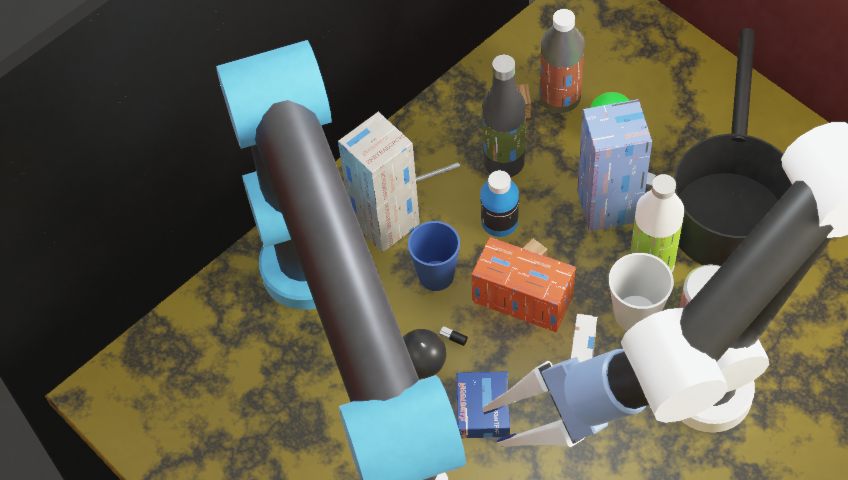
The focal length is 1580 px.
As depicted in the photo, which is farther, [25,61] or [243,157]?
[243,157]

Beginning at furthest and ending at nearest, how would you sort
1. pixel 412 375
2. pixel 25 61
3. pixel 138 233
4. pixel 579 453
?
pixel 138 233
pixel 579 453
pixel 25 61
pixel 412 375

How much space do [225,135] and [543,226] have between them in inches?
19.34

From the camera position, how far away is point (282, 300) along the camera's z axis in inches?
85.53

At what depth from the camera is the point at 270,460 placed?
2.07m

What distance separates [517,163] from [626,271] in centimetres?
24.9

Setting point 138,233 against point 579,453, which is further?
point 138,233

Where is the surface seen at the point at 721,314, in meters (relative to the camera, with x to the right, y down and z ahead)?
(0.316, 0.079, 1.675)

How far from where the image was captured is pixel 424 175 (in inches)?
89.80

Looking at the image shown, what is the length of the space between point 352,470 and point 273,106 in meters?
0.55

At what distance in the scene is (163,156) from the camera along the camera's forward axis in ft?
7.37

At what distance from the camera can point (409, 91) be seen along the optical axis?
2656 mm

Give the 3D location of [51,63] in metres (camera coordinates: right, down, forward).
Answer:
(-0.459, -0.218, 1.946)

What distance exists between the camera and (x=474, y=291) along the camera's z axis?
214.8 centimetres

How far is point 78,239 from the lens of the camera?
2.22 metres

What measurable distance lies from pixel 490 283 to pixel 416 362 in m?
0.15

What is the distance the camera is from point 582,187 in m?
2.21

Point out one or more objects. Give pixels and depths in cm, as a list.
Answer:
- box [523,284]: 209.9 cm
- cup [639,288]: 215.3 cm
